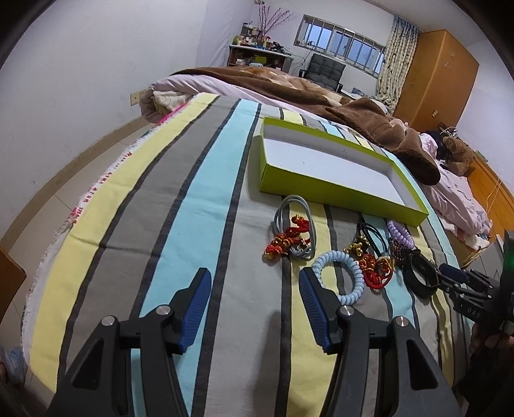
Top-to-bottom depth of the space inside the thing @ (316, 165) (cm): 3.0
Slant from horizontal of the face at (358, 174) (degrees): 1
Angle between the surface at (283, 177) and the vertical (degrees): 1
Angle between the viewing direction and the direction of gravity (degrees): 46
